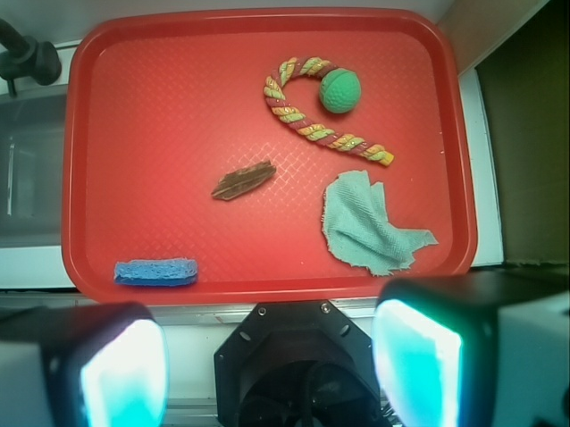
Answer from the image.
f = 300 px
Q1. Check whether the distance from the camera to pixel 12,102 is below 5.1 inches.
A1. No

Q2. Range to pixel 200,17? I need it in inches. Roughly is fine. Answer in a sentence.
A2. It's about 12 inches away.

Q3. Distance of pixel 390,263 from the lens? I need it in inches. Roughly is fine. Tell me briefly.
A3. 12 inches from the camera.

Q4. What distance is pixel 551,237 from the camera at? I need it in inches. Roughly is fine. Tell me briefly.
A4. Estimated at 11 inches.

